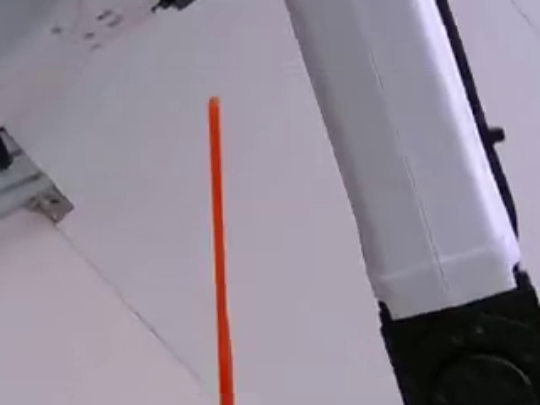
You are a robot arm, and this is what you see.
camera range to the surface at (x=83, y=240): 86.1cm
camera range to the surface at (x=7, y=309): 66.4cm
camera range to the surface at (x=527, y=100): 78.4cm
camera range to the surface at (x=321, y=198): 82.8cm
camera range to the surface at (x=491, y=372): 23.5cm
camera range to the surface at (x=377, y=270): 25.8cm
